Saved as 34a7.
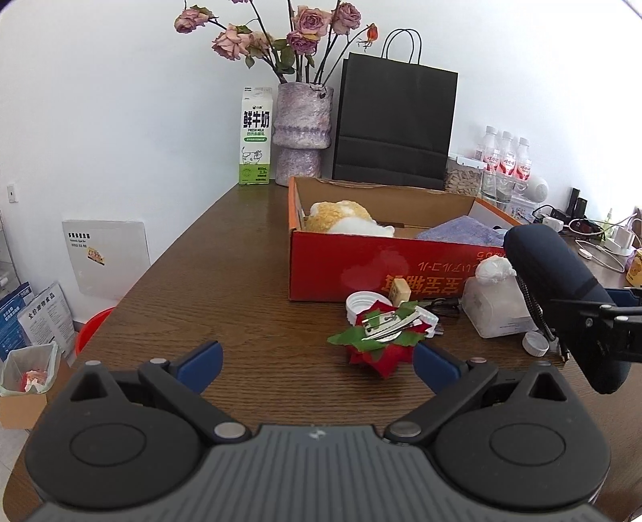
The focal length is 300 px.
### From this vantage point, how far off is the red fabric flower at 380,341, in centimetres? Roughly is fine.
20

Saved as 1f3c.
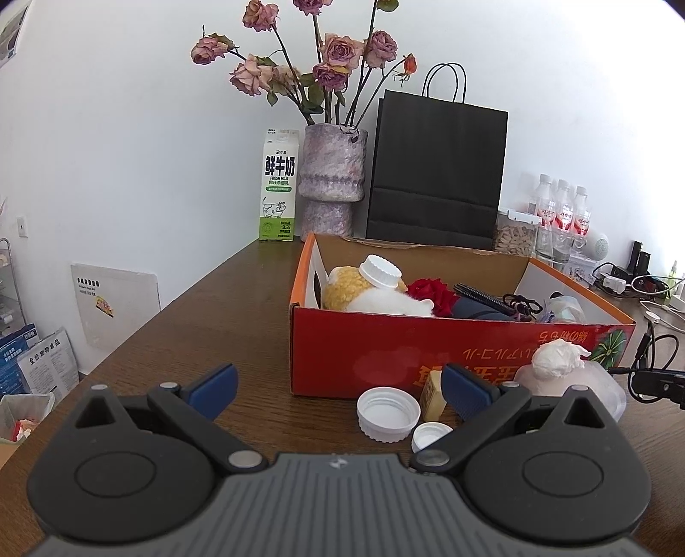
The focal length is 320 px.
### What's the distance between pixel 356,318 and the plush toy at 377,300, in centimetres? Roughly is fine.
9

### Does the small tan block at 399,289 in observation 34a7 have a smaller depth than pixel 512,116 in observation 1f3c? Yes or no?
Yes

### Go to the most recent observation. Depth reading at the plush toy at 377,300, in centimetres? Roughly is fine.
28

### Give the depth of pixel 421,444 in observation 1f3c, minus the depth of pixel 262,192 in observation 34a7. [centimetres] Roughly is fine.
-45

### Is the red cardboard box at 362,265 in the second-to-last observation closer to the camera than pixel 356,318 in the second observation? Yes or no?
No

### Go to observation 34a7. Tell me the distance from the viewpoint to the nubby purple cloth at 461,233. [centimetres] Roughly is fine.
40

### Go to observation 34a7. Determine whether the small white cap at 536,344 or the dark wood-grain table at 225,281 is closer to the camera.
small white cap

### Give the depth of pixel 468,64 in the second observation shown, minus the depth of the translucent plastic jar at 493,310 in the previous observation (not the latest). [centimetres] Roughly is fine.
33

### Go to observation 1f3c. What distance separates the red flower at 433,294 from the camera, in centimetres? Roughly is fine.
30

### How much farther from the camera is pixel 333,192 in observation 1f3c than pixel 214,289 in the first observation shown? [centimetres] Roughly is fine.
29

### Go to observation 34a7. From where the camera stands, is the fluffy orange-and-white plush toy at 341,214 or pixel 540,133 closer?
fluffy orange-and-white plush toy at 341,214

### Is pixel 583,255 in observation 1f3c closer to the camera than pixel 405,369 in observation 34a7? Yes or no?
No

